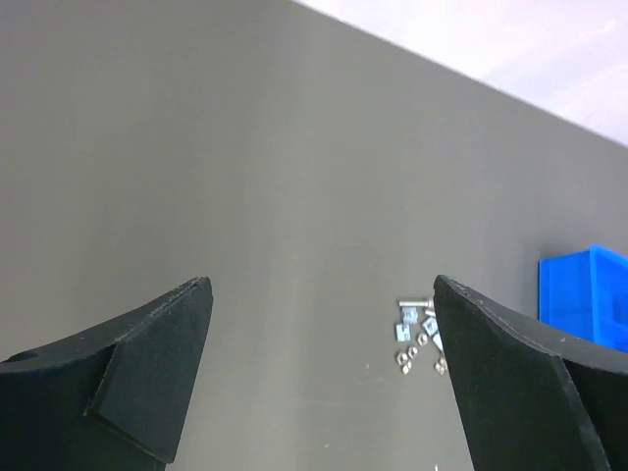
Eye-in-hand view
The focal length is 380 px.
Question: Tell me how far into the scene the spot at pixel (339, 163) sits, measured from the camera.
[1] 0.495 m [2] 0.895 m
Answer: [1]

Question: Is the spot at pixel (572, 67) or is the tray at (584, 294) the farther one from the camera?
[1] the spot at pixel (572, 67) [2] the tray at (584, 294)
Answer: [1]

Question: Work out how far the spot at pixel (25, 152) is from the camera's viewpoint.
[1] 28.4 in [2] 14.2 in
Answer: [2]

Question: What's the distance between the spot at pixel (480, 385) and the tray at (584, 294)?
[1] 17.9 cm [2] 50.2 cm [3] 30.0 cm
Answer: [2]

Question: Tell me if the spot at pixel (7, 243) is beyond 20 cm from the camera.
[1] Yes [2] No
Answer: [1]

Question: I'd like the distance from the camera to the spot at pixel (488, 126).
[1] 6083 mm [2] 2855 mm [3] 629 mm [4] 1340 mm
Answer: [3]

